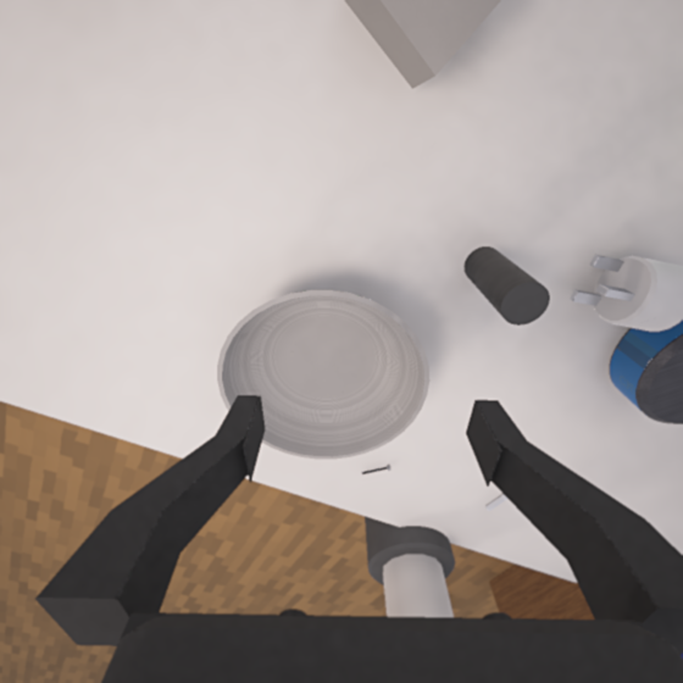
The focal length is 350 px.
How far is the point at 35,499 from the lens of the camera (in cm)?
138.0

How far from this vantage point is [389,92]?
0.547ft

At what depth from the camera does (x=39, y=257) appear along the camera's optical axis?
0.208 metres

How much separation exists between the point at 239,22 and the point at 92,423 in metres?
0.285

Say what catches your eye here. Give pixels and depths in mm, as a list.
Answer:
- bolt [377, 470]: 303 mm
- plug [637, 293]: 188 mm
- cylinder [506, 286]: 163 mm
- bowl [326, 372]: 247 mm

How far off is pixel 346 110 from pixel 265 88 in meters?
0.040

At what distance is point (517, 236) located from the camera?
0.664ft

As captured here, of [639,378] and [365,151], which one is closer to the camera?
[365,151]

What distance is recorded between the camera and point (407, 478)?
0.314 metres

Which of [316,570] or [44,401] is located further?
[316,570]

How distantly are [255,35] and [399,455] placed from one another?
28.8cm

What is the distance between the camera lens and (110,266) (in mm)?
211

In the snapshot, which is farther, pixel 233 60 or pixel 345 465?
pixel 345 465

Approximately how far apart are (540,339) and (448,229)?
0.346ft

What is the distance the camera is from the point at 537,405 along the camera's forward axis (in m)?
0.270

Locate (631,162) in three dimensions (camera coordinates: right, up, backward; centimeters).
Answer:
(15.2, 9.4, -18.3)

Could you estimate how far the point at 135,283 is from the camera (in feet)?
0.709

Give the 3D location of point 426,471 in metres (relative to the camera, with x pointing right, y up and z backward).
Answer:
(0.075, -0.115, -0.309)
